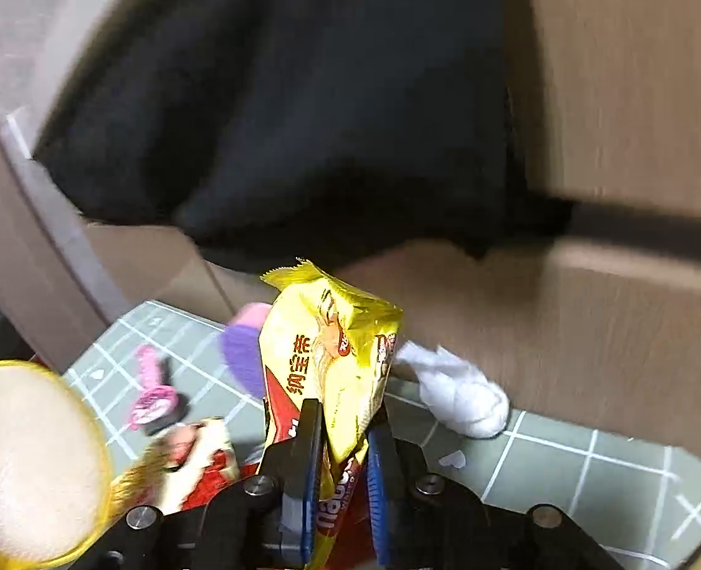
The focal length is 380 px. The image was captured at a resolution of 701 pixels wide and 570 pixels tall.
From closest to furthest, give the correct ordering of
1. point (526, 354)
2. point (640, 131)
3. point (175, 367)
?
point (640, 131) < point (526, 354) < point (175, 367)

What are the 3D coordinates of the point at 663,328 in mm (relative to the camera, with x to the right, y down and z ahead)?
(134, 16, 122)

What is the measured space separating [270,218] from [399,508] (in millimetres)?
154

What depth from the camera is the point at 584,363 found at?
0.160 meters

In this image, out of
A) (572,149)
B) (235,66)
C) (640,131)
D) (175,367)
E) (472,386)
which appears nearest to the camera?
(640,131)

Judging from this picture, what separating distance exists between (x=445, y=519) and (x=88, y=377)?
17.28 inches

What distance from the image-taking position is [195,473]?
0.172 m

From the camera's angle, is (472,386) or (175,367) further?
(175,367)

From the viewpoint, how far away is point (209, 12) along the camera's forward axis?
142 millimetres

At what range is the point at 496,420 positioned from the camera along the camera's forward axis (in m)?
0.191

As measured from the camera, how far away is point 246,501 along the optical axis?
7.0 cm

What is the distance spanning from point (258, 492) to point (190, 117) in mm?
199

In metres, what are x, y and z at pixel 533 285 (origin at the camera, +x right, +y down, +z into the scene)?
(0.081, -0.001, 0.156)

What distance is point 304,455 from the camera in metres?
0.088

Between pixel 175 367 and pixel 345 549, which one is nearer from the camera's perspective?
pixel 345 549

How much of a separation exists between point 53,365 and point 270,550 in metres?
0.848

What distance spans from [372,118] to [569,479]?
0.192m

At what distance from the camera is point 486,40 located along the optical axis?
3.18 inches

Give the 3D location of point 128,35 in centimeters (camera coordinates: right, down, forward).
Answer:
(-15.4, -18.0, 19.4)

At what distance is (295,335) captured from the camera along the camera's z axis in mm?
133

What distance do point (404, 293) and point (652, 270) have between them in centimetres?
12.9

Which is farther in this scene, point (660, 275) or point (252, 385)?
point (252, 385)

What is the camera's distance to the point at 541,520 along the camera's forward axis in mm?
62
